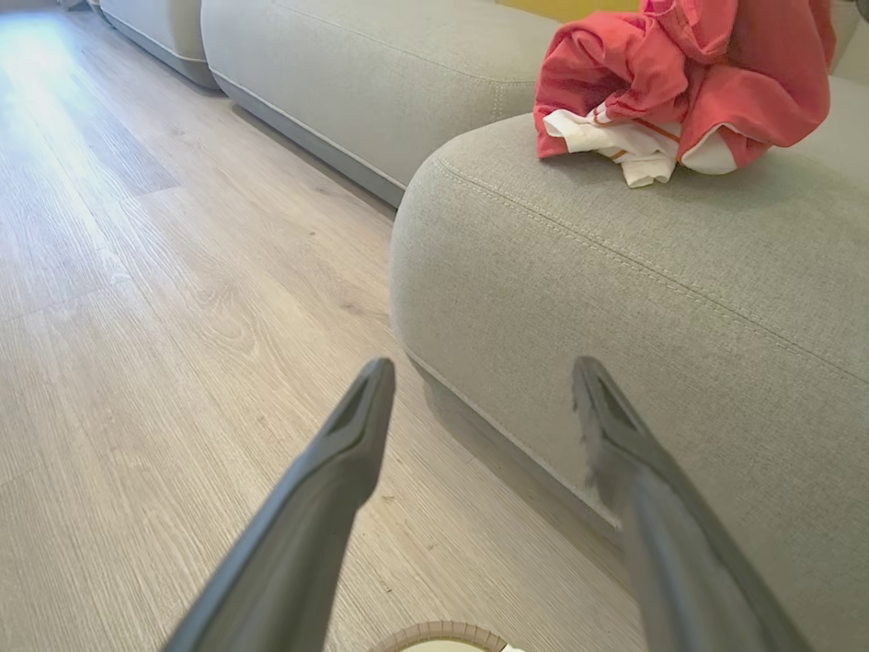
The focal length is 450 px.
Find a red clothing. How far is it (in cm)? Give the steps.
Pixel: (691, 82)
Edge pixels: (535, 93), (829, 93)
Size in the image = 829 - 535 = 294 px
True size ≈ 21.4 cm
Depth = focal length * true size / size in the image = 450 * 21.4 / 294 = 32.8 cm
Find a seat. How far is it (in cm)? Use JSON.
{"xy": [738, 322], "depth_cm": 28.2}
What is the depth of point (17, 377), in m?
0.569
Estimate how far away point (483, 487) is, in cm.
53.4
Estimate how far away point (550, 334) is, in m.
0.355
